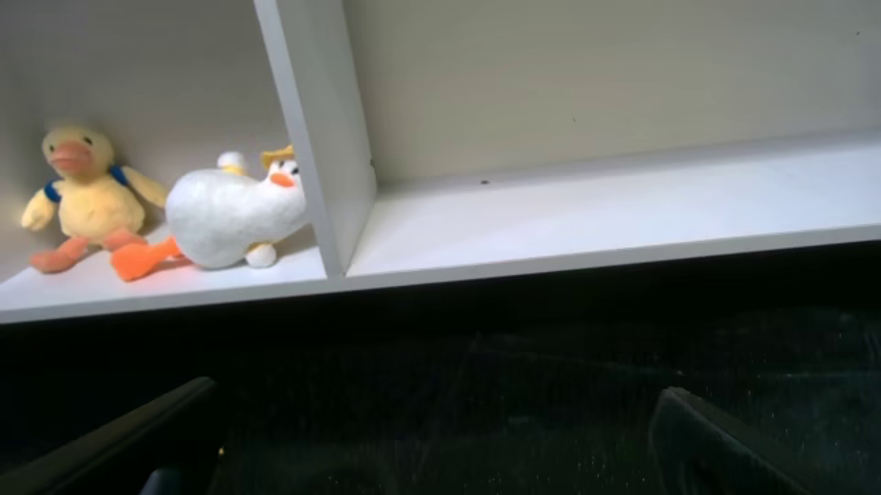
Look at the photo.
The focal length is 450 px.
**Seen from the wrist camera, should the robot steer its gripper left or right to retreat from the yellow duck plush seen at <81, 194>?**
right

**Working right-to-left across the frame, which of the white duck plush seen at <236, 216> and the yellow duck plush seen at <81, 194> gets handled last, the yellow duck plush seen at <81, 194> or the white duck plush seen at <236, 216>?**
the yellow duck plush

